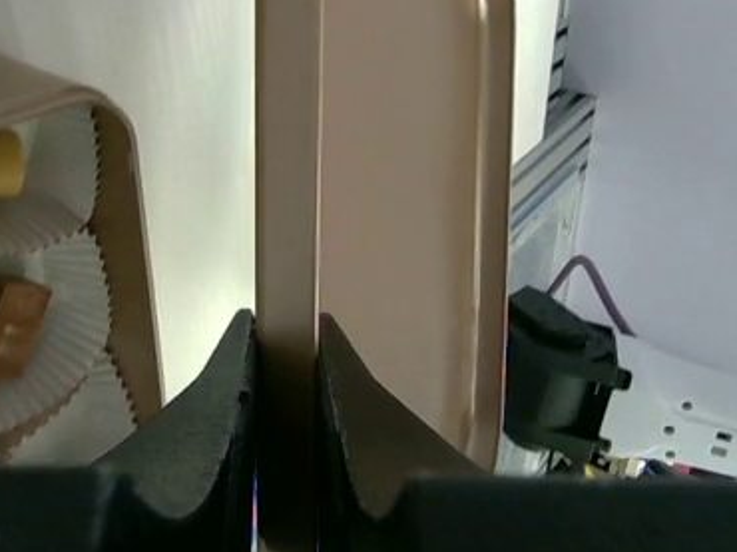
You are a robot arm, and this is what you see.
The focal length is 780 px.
**Question:** Give the pixel coordinates of the tan lid. Don't guess: give 'missing' if it isn't shown.
**Answer:** (389, 140)

